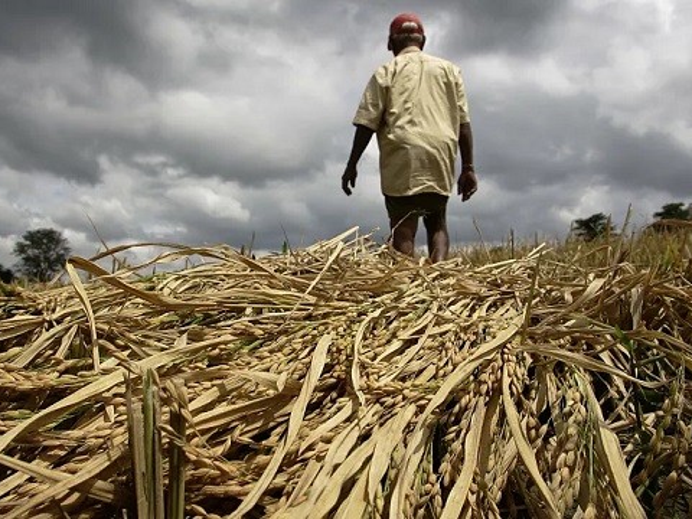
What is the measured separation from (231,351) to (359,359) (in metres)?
0.23

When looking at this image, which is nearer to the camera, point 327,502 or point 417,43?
point 327,502

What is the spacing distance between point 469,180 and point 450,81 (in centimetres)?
75

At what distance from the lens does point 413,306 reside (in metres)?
1.24

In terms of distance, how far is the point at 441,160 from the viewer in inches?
160

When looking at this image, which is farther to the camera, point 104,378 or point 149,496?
point 104,378

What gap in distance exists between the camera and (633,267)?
138 cm

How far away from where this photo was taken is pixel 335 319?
1126 millimetres

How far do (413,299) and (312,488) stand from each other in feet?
2.01

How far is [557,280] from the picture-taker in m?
1.42

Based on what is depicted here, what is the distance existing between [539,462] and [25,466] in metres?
0.65

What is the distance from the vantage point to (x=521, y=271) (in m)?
1.68

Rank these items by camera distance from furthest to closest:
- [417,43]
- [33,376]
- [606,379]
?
[417,43] → [606,379] → [33,376]

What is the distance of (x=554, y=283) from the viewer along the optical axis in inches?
53.3

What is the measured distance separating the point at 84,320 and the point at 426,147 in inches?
124

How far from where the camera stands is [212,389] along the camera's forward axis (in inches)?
34.0

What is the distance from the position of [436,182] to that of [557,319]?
306 cm

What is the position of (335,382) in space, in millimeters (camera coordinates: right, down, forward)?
(-17, 192, 953)

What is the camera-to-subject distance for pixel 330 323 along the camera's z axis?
109 centimetres

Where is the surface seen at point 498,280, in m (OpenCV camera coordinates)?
(0.37, 0.05, 1.49)

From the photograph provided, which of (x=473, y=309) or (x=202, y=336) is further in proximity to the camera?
(x=473, y=309)

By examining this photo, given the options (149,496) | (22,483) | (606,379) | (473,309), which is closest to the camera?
(149,496)

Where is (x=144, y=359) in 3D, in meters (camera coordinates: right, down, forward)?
(-0.31, 0.15, 0.93)
